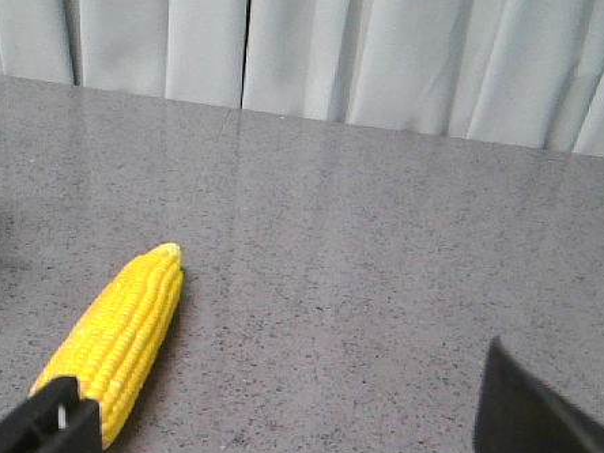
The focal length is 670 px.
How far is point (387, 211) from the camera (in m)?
0.62
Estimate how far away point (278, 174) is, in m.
0.66
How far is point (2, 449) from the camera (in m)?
0.09
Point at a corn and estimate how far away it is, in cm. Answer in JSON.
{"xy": [108, 351], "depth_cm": 36.0}
